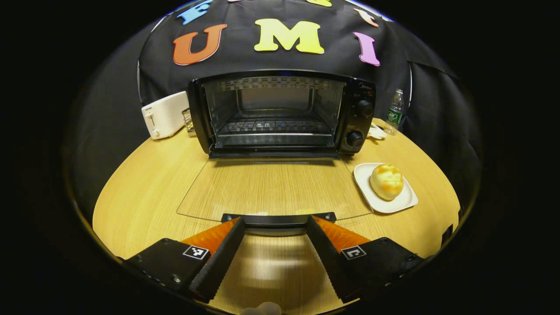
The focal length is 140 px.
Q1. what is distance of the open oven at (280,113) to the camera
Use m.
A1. 0.370 metres.

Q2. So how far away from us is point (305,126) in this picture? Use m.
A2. 0.299 metres.

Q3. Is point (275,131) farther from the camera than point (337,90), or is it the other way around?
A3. Point (275,131).

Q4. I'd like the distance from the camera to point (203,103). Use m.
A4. 0.202 metres.

